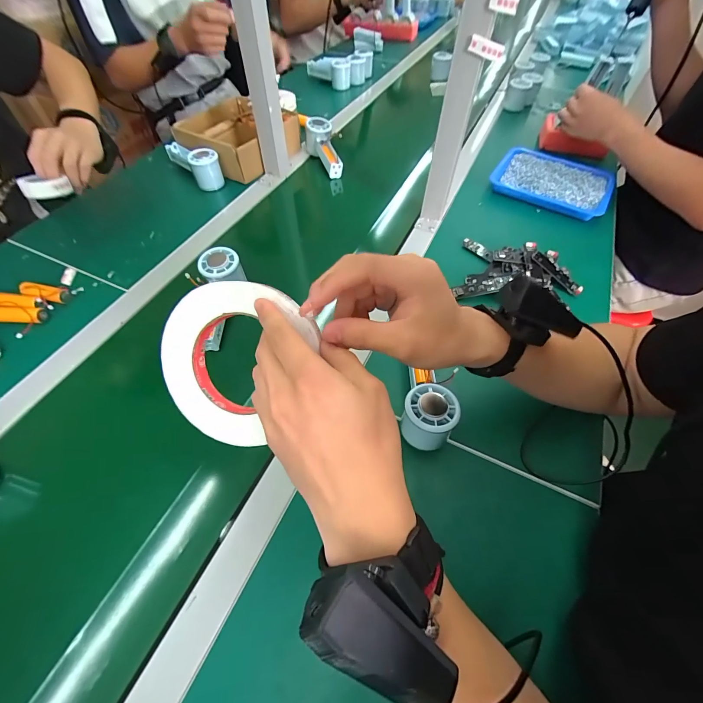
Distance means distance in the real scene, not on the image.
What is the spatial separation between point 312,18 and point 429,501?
172.4 centimetres

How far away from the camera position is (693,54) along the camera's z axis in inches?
26.29

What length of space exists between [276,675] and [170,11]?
128.6 centimetres

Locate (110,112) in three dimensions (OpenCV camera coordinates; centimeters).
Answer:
(-78.9, -78.5, 107.0)

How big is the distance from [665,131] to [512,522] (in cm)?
75.3

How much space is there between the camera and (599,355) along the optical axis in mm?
327

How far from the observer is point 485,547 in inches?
13.55

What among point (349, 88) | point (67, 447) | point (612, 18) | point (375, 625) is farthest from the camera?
point (612, 18)

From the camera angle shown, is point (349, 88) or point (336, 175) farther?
point (349, 88)

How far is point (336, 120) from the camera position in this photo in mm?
855

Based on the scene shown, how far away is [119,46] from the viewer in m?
0.740

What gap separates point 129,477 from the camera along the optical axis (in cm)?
101.7

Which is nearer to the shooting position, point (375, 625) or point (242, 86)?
point (375, 625)

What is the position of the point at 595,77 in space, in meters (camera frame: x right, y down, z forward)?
(0.513, -0.575, 0.685)

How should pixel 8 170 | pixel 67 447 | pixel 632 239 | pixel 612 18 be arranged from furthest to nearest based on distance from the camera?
1. pixel 612 18
2. pixel 67 447
3. pixel 632 239
4. pixel 8 170

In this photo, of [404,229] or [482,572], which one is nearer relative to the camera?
[482,572]

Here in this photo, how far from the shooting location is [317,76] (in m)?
0.989

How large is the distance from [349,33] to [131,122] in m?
0.941

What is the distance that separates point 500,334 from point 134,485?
1191 mm

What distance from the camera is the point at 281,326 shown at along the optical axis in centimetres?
21.3

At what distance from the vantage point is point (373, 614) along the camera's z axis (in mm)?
142

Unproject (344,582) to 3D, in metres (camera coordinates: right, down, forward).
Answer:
(-0.003, 0.102, 0.144)

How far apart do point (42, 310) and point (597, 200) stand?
3.139 ft
